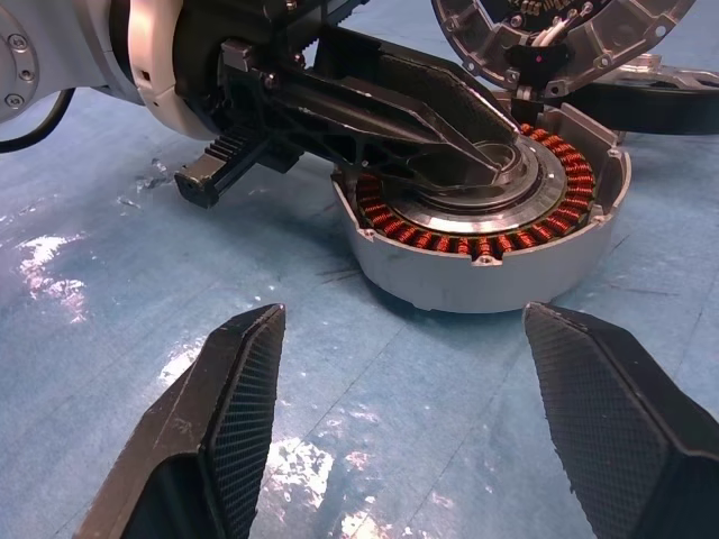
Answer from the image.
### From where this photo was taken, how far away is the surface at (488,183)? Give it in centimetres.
13.7 cm.

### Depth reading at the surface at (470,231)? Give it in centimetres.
13.2 cm.

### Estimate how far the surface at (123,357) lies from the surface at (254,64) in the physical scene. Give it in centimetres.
10.8 cm.

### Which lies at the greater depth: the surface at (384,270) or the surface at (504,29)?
The surface at (504,29).

